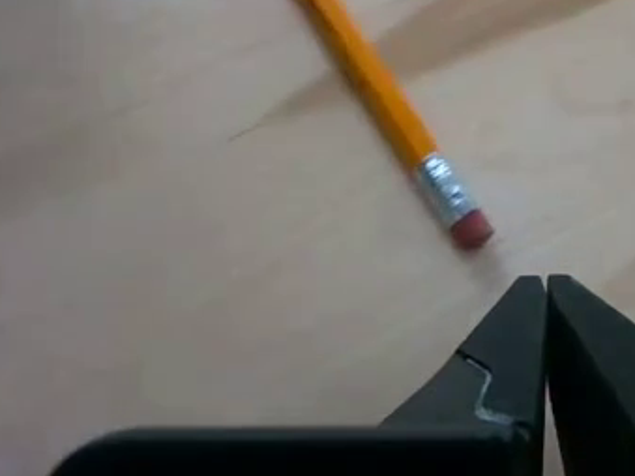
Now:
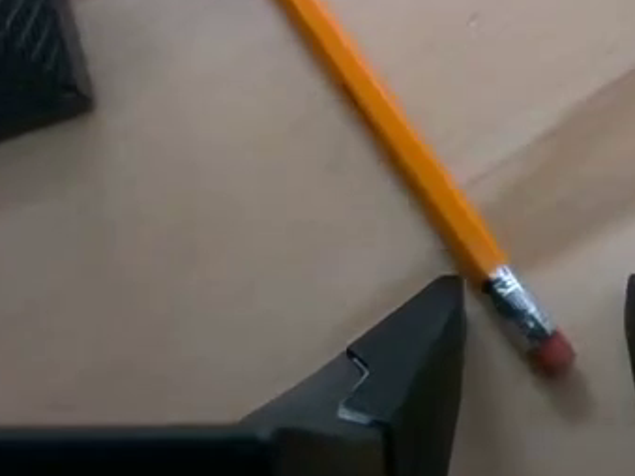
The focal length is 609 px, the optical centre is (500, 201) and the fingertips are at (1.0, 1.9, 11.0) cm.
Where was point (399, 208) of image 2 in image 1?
[305, 36]
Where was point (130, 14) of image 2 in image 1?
out of view
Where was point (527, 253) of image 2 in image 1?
[420, 63]
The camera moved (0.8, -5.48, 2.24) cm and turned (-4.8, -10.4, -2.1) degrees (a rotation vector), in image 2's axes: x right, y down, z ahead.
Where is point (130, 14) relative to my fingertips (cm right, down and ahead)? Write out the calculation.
Match in image 1: out of view, so can't triangulate
Depth by eye ≈ 12.3 cm
Right of the camera = (x − centre x) × depth / focal length = (130 − 500) × 12.3 / 609 = -7.5 cm
Down from the camera = (y − centre y) × depth / focal length = (14 − 201) × 12.3 / 609 = -3.8 cm
Offset = (right, down, depth) − fingertips = (-7.5, -3.8, 12.3) − (1.0, 1.9, 11.0) = (-8.5, -5.7, 1.3) cm
Between the fingers? no
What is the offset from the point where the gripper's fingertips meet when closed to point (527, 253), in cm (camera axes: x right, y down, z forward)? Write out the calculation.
Match in image 1: (420, 63)
Lens distortion: small
Without the rotation = (420, 63) rotated by (4.8, 10.4, 2.1) degrees = (537, 8)
Parallax in y = 8 − 253 = -245 px
Pixels from centre = 8 − 201 = -193 px
Depth = (focal length × move down − pixels from centre × move ahead) / parallax = (609 × (-5.48) − (-193) × 2.24) / (-245) = (-3337.32 − (-432.32)) / (-245) = -2905 / (-245) = 11.9 cm
Right of the camera = (x − centre x) × depth / focal length = (527 − 500) × 11.9 / 609 = 0.5 cm
Down from the camera = (y − centre y) × depth / focal length = (253 − 201) × 11.9 / 609 = 1.0 cm
Offset = (right, down, depth) − fingertips = (0.5, 1.0, 11.9) − (1.0, 1.9, 11.0) = (-0.5, -0.9, 0.9) cm
Between the fingers? maybe
